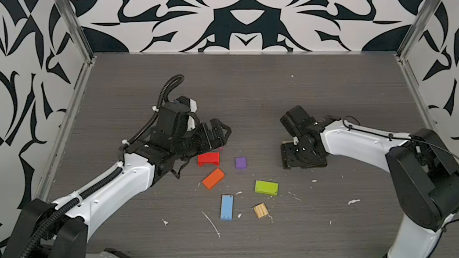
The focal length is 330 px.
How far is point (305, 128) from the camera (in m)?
0.725
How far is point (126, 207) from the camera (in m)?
0.563
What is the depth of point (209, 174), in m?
0.925
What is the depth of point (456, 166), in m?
0.513
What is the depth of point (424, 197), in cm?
48.4
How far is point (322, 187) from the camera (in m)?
0.916
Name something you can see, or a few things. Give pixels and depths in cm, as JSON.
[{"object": "red rectangular block", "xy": [212, 157], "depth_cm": 93.7}, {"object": "orange rectangular block", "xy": [216, 175], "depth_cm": 92.7}, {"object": "small natural wood block", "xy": [261, 209], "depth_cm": 86.0}, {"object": "lime green block", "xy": [262, 187], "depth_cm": 90.1}]
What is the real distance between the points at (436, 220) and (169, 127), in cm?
47.4
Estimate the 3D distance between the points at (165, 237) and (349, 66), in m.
0.874
